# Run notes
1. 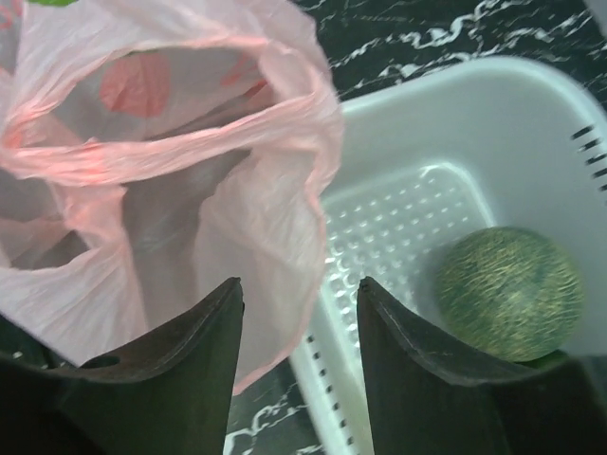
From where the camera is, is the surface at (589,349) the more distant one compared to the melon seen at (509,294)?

yes

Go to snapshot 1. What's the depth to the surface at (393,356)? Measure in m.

0.088

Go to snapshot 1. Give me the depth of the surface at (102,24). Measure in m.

0.198

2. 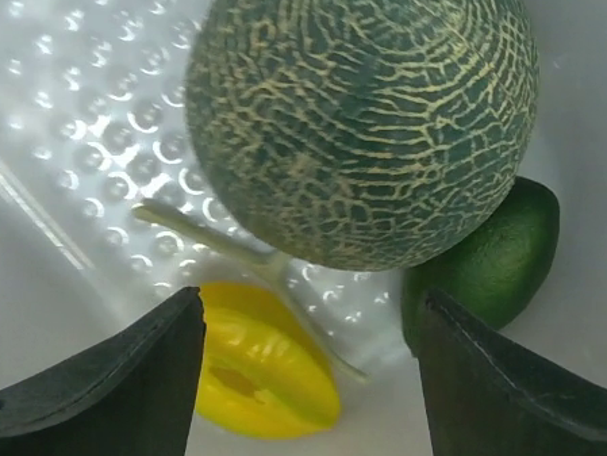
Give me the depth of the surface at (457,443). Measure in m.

0.105

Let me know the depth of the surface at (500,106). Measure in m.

0.161

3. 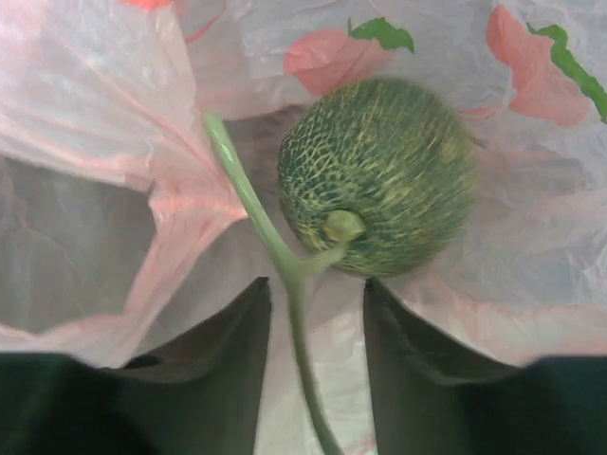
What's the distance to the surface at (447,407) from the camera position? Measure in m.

0.049

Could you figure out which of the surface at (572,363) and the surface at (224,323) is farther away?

surface at (224,323)

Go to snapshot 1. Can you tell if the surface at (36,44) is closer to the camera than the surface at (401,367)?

no

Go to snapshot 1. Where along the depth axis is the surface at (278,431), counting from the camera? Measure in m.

0.403

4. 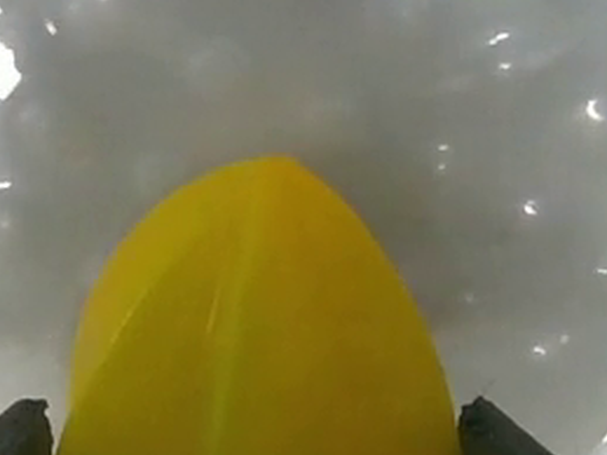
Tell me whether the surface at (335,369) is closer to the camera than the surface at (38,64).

yes

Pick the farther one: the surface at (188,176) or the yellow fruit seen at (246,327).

surface at (188,176)

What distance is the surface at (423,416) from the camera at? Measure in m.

0.129

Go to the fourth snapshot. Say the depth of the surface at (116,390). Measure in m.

0.120

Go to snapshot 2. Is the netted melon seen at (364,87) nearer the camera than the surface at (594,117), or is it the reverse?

netted melon seen at (364,87)

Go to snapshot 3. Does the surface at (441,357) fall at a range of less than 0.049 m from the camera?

no

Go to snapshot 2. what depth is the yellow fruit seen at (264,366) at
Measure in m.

0.260

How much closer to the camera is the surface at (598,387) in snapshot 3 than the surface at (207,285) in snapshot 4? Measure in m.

0.088

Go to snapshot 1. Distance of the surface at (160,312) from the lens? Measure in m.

0.414

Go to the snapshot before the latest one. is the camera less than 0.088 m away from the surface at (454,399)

yes

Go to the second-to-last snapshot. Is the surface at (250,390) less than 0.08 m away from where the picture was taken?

no

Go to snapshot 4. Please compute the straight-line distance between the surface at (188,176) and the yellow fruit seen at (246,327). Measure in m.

0.042

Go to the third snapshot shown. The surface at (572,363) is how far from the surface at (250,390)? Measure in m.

0.084

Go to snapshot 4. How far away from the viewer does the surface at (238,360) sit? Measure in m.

0.117

